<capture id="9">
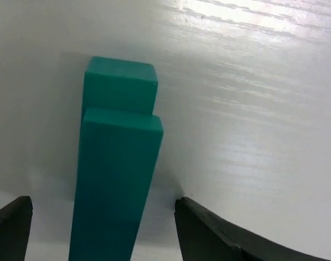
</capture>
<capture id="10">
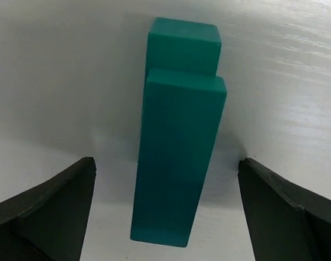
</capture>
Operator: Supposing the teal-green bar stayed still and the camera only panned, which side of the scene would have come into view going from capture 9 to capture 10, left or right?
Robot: Left.
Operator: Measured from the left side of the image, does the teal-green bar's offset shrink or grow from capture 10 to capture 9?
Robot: Shrink.
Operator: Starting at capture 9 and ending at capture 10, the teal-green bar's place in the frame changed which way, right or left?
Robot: Right.
